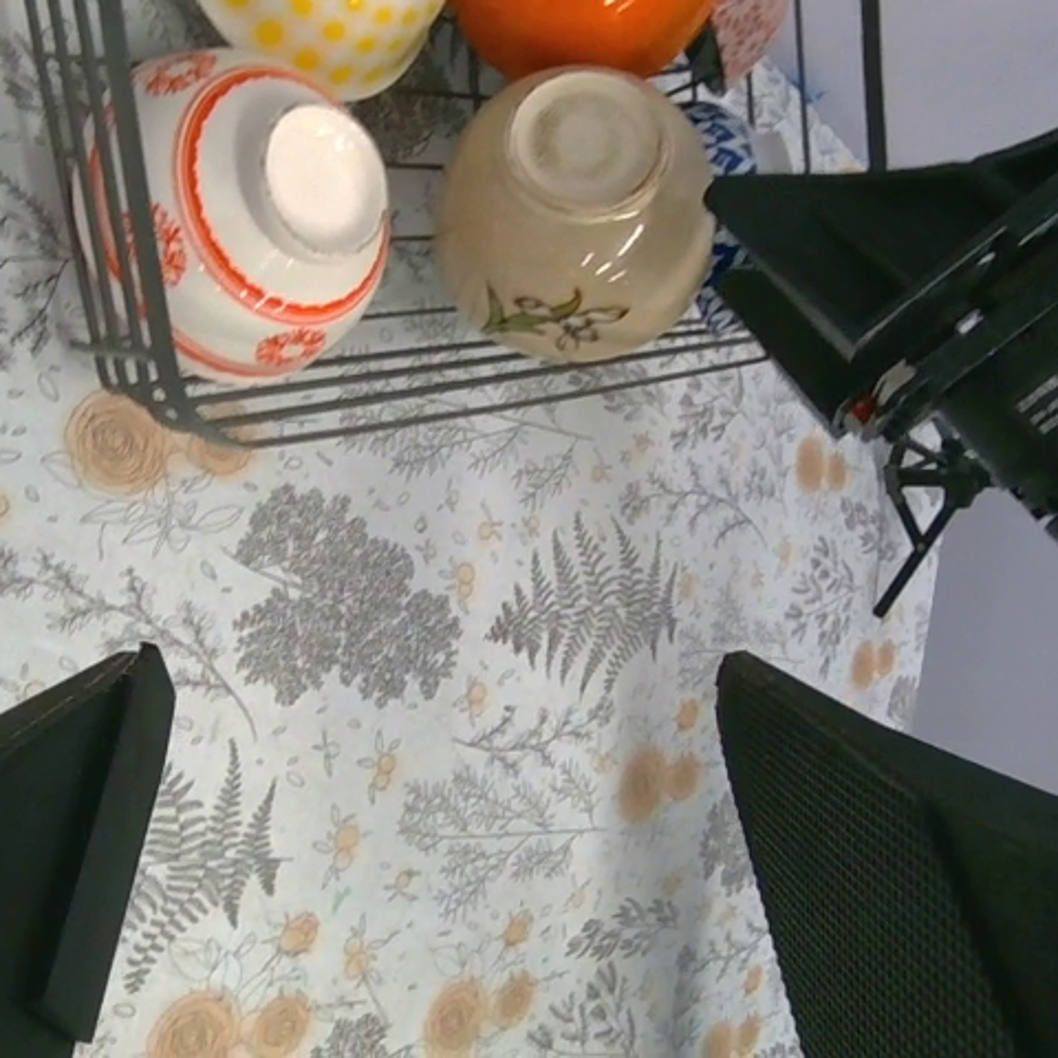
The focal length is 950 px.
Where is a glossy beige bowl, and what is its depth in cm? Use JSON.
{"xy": [578, 225], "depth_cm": 33.4}
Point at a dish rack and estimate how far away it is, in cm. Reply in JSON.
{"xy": [448, 375], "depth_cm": 44.4}
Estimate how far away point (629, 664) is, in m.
0.545
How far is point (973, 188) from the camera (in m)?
0.282
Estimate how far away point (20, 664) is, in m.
0.324
